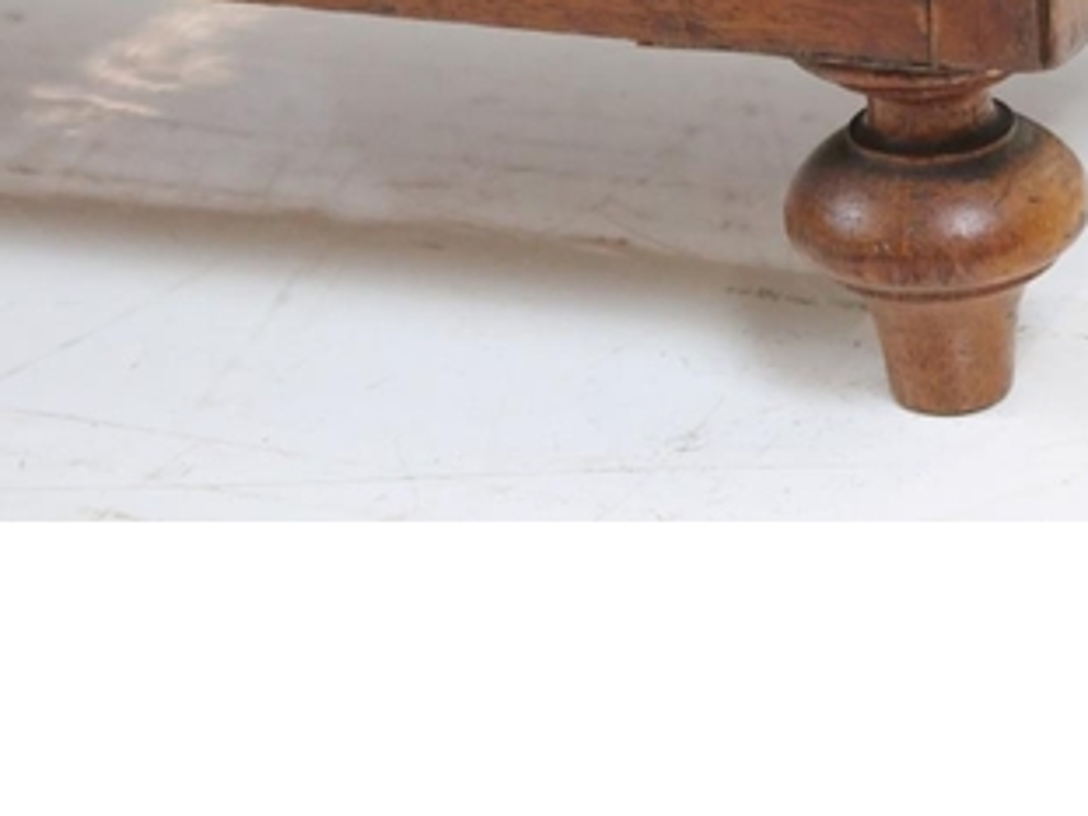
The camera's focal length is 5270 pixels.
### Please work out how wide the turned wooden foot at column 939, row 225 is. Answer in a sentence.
For the turned wooden foot at column 939, row 225, the width is 55 millimeters.

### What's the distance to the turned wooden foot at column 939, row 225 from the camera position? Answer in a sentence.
The distance from the camera to the turned wooden foot at column 939, row 225 is 990 millimeters.

